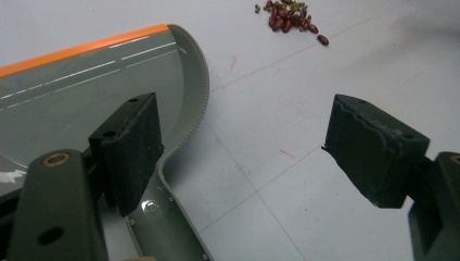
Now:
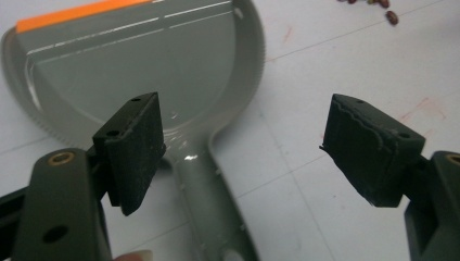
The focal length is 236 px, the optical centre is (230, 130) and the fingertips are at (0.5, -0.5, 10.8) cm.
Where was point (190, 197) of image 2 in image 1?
[141, 234]
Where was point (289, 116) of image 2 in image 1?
[245, 137]
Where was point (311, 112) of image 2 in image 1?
[267, 130]
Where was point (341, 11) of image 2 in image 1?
[277, 39]
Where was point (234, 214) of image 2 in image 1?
[196, 244]
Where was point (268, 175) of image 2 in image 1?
[233, 199]
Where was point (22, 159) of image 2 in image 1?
out of view
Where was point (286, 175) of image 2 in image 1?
[253, 196]
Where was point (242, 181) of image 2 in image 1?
[205, 210]
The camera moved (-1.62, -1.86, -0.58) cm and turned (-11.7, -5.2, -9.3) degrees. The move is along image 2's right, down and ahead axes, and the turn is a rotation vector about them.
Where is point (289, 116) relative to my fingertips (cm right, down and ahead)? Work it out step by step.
Match in image 1: (245, 137)
Lens distortion: small
Without the rotation = (245, 137) rotated by (11.7, 5.2, 9.3) degrees = (270, 93)
Parallax in y = 93 − 116 = -23 px
Pixels from centre = 93 − 130 = -37 px
Depth = (focal length × move down − pixels from centre × move ahead) ÷ parallax = (236 × (-1.86) − (-37) × (-0.58)) ÷ (-23) = (-438.96 − 21.46) ÷ (-23) = -460.42 ÷ (-23) = 20.0 cm
Right of the camera = (x − centre x) × depth ÷ focal length = (289 − 230) × 20.0 ÷ 236 = 5.0 cm
Down from the camera = (y − centre y) × depth ÷ focal length = (116 − 130) × 20.0 ÷ 236 = -1.2 cm
Offset = (right, down, depth) − fingertips = (5.0, -1.2, 20.0) − (0.5, -0.5, 10.8) = (4.5, -0.7, 9.2) cm
Would the fingertips close on that exact spot? no
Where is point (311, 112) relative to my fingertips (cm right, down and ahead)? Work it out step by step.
Match in image 1: (267, 130)
Lens distortion: small
Without the rotation = (267, 130) rotated by (11.7, 5.2, 9.3) degrees = (294, 89)
Parallax in y = 89 − 112 = -23 px
Pixels from centre = 89 − 130 = -41 px
Depth = (focal length × move down − pixels from centre × move ahead) ÷ parallax = (236 × (-1.86) − (-41) × (-0.58)) ÷ (-23) = (-438.96 − 23.78) ÷ (-23) = -462.74 ÷ (-23) = 20.1 cm
Right of the camera = (x − centre x) × depth ÷ focal length = (311 − 230) × 20.1 ÷ 236 = 6.9 cm
Down from the camera = (y − centre y) × depth ÷ focal length = (112 − 130) × 20.1 ÷ 236 = -1.5 cm
Offset = (right, down, depth) − fingertips = (6.9, -1.5, 20.1) − (0.5, -0.5, 10.8) = (6.4, -1.0, 9.3) cm
Would the fingertips close on that exact spot? no
